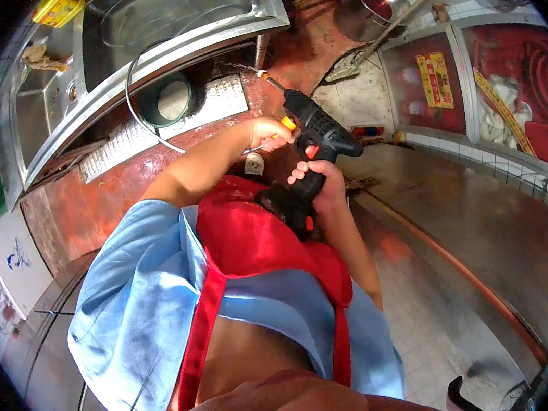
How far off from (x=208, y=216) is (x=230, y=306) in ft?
0.364

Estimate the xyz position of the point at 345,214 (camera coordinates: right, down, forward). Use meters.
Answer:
(0.123, 0.015, 0.351)

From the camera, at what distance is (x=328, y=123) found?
13.74 inches

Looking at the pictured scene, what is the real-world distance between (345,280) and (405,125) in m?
1.423

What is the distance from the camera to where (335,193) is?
0.345 meters

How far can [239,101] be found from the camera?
1081 millimetres

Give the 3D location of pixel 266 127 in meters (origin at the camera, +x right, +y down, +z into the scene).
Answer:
(-0.016, -0.157, 0.402)

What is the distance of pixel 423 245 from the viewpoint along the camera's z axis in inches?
12.21

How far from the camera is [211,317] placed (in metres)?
0.146

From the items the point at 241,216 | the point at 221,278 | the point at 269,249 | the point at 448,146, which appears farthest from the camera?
the point at 448,146

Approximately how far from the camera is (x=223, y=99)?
3.482 ft

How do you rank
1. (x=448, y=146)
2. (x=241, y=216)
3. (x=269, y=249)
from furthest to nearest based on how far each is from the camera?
(x=448, y=146) → (x=241, y=216) → (x=269, y=249)

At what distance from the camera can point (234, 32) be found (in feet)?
1.116

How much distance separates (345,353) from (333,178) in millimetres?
268

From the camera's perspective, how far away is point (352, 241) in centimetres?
35.2

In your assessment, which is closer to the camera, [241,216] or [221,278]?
[221,278]

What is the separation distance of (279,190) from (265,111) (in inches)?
35.56

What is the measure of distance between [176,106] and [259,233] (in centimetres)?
110.7

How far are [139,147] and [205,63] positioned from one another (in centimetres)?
65.4

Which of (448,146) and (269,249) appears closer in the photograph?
(269,249)

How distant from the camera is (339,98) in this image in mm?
1253

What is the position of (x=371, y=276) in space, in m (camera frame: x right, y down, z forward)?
(0.183, 0.134, 0.351)
